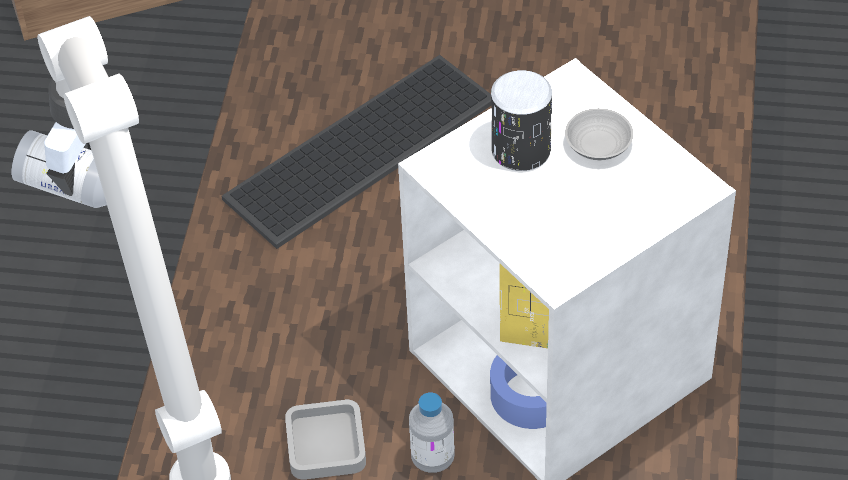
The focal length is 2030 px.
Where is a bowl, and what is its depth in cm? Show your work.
Location: (599, 133)
Edges: (565, 134), (633, 134)
Size in the image = 633 - 565 = 68 px
Real size ≈ 8.5 cm
Distance = focal length · real size / size in the image = 2030 · 8.5 / 68 = 253.8 cm
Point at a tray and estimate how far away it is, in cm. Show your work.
Location: (325, 439)
Edges: (288, 443), (362, 435)
Size in the image = √((362 - 288)² + (443 - 435)²) = 74 px
Real size ≈ 10.0 cm
Distance = focal length · real size / size in the image = 2030 · 10.0 / 74 = 274.3 cm
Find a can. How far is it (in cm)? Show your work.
Location: (521, 120)
Edges: (521, 70), (521, 170)
Size in the image = 170 - 70 = 100 px
Real size ≈ 12.5 cm
Distance = focal length · real size / size in the image = 2030 · 12.5 / 100 = 253.8 cm
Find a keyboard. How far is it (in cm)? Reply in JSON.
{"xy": [357, 151], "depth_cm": 304.9}
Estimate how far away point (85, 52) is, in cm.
235.9
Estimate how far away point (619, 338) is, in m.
2.526
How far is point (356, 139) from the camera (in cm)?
306.8
